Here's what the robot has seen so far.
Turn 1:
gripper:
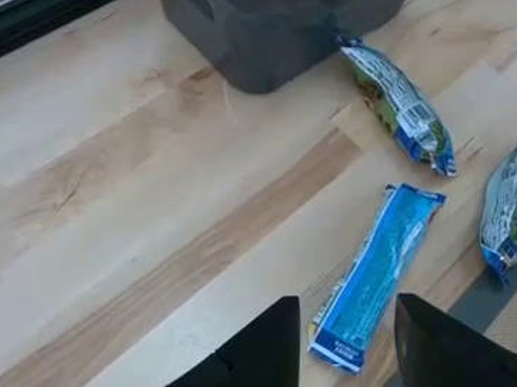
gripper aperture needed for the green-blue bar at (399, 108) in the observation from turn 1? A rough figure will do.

~34 millimetres.

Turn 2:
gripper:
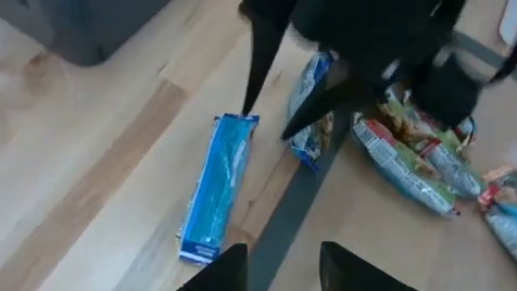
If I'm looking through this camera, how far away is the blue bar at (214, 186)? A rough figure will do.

~275 millimetres.

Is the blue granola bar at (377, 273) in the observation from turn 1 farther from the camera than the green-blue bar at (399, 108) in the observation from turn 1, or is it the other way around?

The green-blue bar.

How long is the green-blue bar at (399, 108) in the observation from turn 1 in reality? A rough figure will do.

~137 millimetres.

